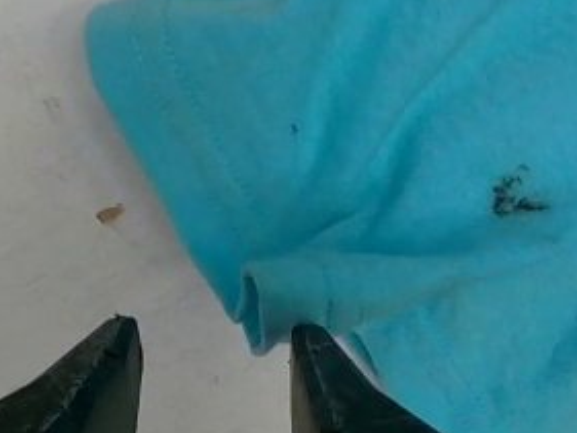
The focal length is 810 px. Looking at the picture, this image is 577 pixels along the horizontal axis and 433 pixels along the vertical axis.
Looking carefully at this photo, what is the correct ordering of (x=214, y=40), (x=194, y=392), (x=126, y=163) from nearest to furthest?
(x=214, y=40), (x=126, y=163), (x=194, y=392)

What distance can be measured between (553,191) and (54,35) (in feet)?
0.382

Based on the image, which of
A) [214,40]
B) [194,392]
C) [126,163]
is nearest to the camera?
[214,40]

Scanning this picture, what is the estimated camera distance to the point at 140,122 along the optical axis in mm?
177

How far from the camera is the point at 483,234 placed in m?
0.185

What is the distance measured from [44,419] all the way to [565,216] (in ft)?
0.429

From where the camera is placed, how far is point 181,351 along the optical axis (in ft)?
0.698

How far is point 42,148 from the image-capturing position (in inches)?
7.42

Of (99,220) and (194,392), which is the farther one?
(194,392)

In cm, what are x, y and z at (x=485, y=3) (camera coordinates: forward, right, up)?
(17.5, 4.1, 4.5)

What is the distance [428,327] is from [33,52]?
0.112 metres

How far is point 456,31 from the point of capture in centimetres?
17.6

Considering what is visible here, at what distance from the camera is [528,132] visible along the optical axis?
180 mm

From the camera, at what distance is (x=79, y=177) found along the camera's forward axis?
0.630 ft

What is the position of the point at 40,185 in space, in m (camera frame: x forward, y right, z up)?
(0.192, -0.060, 0.007)

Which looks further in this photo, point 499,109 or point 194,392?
point 194,392

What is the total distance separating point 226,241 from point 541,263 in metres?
0.073

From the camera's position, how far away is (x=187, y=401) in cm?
21.9

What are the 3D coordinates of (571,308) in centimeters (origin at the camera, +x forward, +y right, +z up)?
(19.5, 6.7, -2.2)

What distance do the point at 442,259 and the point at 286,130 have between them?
1.80 inches

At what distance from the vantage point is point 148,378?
0.215 m
